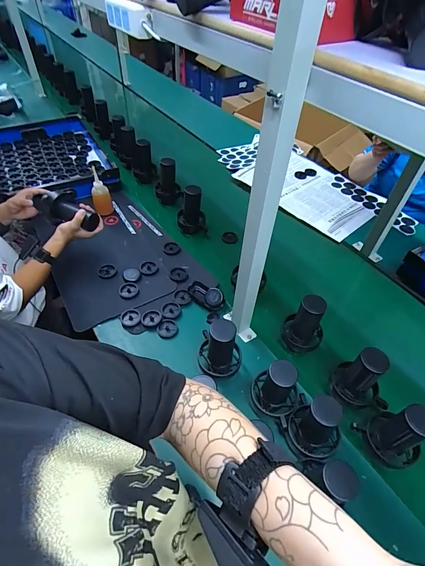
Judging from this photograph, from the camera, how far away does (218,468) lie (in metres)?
0.26

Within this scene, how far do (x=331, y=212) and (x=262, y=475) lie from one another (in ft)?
3.72

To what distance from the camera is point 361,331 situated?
1075mm

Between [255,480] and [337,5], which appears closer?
[255,480]

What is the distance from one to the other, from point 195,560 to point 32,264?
0.88 meters

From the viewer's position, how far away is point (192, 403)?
11.71 inches

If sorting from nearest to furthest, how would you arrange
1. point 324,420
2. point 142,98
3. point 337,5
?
1. point 337,5
2. point 324,420
3. point 142,98

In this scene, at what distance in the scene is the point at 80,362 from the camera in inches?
10.31

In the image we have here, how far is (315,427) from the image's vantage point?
62.9cm

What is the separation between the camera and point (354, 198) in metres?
1.28

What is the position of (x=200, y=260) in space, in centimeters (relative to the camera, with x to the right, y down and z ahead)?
(-4.1, -8.0, 109.1)

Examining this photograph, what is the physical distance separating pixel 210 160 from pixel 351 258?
86.0cm

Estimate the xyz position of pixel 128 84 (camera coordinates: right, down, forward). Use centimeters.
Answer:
(-58.7, -138.9, 216.5)

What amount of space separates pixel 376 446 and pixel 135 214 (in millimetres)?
975

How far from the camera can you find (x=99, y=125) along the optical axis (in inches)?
66.08

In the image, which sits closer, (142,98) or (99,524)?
(99,524)

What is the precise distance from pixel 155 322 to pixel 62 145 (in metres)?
1.14

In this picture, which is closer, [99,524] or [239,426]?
[99,524]

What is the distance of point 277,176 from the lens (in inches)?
20.28

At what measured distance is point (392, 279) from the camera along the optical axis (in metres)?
1.01

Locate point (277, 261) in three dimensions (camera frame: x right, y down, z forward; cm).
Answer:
(26.3, -8.5, 124.8)

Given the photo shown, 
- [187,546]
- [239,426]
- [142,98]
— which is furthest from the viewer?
[142,98]

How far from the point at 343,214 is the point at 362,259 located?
22.9cm
